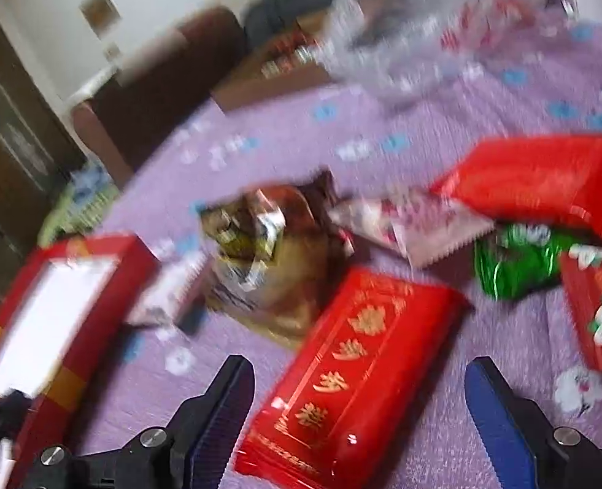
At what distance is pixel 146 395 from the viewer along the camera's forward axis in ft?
0.647

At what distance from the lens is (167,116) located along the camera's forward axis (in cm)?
142.4

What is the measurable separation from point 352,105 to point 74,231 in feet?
6.049

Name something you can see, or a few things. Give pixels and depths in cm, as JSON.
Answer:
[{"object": "brown bag", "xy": [273, 262], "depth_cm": 17.5}, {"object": "green packet", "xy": [520, 257], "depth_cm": 13.5}, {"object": "long red gold-lettered packet", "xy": [353, 385], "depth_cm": 13.0}]

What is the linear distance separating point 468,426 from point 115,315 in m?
0.232

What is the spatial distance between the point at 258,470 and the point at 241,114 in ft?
1.387

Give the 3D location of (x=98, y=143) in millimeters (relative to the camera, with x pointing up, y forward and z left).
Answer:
(385, 1267, 786)

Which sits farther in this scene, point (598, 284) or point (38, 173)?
point (38, 173)

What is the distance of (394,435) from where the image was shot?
124 mm

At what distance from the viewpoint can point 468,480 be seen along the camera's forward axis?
99mm

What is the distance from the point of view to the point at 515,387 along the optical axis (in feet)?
0.373

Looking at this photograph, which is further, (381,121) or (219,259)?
(381,121)

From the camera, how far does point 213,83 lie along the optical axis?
161.6 cm

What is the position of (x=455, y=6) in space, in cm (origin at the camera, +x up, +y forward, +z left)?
(23.9, 29.7, -14.1)

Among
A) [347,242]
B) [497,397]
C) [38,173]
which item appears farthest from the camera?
[38,173]

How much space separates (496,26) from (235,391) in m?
0.347

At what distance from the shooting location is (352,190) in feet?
0.800

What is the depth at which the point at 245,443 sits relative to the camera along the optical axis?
5.37 inches
